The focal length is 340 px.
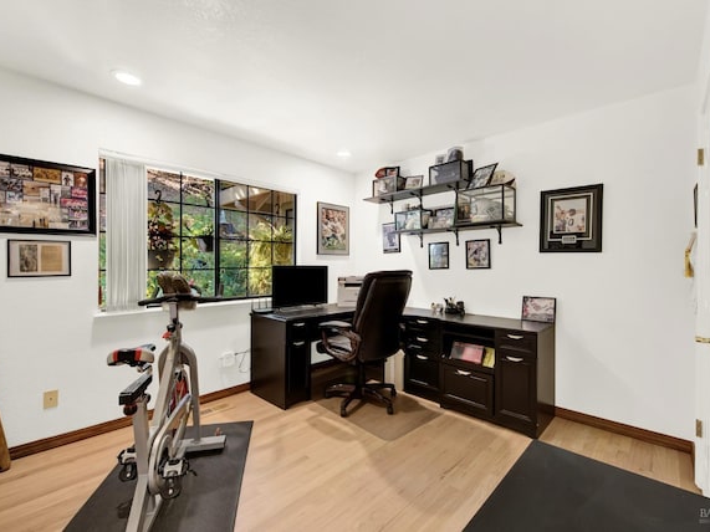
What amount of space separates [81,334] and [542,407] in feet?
11.4

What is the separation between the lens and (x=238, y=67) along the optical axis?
215 cm

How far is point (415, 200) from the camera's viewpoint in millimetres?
3956

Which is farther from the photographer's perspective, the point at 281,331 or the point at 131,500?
the point at 281,331

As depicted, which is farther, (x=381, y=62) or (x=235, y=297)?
(x=235, y=297)

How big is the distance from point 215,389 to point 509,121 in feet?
11.7

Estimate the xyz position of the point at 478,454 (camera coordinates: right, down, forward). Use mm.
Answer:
(829, 1276, 2337)

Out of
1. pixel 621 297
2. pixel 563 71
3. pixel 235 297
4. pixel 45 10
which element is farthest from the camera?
pixel 235 297

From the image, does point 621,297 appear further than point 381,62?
Yes

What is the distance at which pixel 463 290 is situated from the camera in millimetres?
3539

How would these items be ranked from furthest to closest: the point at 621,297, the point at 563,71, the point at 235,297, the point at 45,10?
1. the point at 235,297
2. the point at 621,297
3. the point at 563,71
4. the point at 45,10

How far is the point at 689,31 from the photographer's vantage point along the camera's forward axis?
1.86m

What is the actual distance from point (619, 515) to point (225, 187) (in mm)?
3454

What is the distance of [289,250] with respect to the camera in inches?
154

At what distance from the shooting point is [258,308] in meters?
3.45

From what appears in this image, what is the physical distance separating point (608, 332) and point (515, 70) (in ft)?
6.77

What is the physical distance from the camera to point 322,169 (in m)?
4.17

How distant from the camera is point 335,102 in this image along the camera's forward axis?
2.62m

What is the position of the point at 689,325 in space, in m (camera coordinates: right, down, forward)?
(2.28, 0.40, 2.40)

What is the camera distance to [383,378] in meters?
3.46

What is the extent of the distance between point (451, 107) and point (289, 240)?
2.15 m

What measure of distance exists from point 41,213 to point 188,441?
6.13 feet

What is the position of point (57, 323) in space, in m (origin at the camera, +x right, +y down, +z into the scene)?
(-2.08, 0.40, 2.33)
